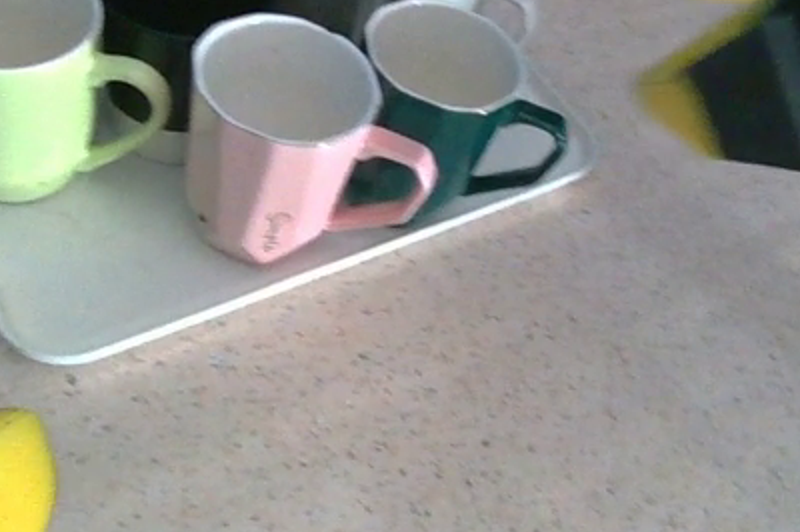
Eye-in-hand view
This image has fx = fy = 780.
Query: what's the forward distance to the dark green mug located at (449,71) from the fingertips along the tool axis
A rough figure will do.
Result: 341 mm
Query: How much do the fingers need to go left or right to get in line with the dark green mug located at (449,71)? A rough figure will do.
Result: 6 mm to the right
